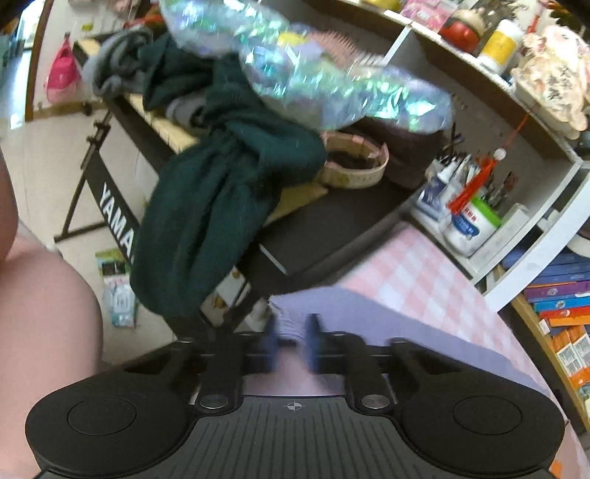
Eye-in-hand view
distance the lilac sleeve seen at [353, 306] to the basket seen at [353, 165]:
16 centimetres
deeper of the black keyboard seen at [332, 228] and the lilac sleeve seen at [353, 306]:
the black keyboard
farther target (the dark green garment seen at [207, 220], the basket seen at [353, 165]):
the basket
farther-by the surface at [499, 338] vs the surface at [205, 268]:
11 centimetres
